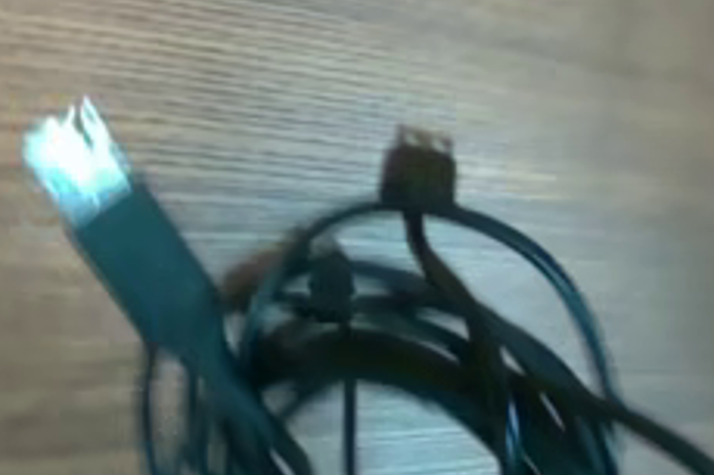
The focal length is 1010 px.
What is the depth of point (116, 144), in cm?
27.7
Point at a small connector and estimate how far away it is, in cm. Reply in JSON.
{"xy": [79, 166], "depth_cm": 27.1}
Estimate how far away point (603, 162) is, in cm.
38.6
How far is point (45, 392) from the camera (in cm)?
27.5
